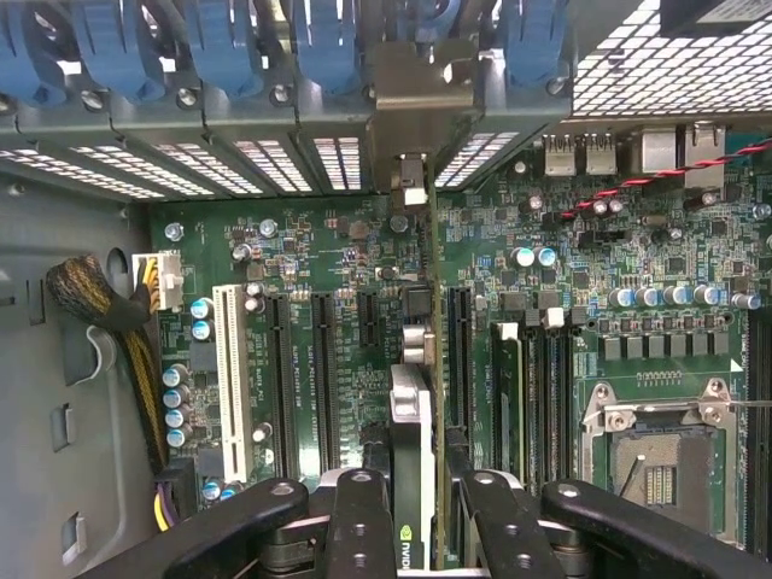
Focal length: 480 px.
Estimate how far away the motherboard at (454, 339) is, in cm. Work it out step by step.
True span ≈ 27.5 cm
Edges: (160, 327), (750, 352)
Span in pixels = √((750 − 160)² + (352 − 327)²) = 591 px
Distance from the camera = focal length × true span / span in pixels = 480 × 27.5 / 591 = 22.3 cm
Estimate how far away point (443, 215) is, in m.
0.215
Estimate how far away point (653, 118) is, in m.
0.180
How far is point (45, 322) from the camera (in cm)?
15.0
